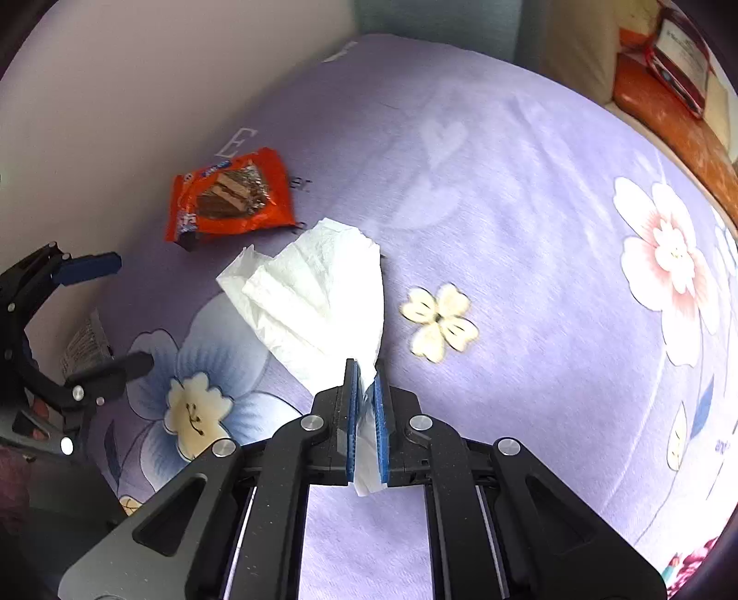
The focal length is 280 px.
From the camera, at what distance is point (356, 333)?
0.132 metres

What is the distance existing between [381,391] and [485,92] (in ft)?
0.878

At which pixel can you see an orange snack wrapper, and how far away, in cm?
(231, 199), 16.7 cm

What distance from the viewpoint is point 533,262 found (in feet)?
0.480

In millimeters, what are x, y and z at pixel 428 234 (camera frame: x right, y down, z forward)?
(37, -37, 161)

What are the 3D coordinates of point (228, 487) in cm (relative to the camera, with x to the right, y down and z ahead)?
(-3.4, 4.7, 5.3)

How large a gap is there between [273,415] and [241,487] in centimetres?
8.6

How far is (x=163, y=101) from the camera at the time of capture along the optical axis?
0.157 m

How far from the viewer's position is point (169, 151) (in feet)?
0.636

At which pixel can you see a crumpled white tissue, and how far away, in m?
(318, 286), 0.147 m

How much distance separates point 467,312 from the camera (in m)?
0.145

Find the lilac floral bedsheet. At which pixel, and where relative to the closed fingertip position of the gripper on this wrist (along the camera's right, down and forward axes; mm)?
[531,194], offset (111, -106, 30)

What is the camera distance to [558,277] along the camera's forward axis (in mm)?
141

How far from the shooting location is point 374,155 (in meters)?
0.186

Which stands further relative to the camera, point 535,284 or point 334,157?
point 334,157

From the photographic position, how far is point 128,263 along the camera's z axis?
0.679 ft

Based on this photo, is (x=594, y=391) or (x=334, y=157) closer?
(x=594, y=391)

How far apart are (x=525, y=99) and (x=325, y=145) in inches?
7.72

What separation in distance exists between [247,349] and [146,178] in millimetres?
197

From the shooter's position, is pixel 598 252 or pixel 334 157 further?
pixel 334 157
